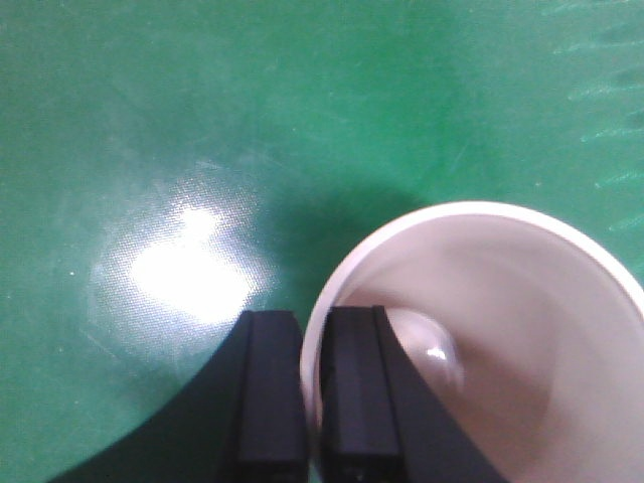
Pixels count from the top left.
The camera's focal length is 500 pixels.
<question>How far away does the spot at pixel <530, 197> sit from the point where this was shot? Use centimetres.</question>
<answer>21.4 cm.</answer>
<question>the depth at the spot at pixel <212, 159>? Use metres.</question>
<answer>0.210 m.</answer>
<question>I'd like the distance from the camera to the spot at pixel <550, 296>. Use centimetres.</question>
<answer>13.5 cm.</answer>
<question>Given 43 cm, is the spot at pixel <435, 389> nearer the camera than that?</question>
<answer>Yes.</answer>
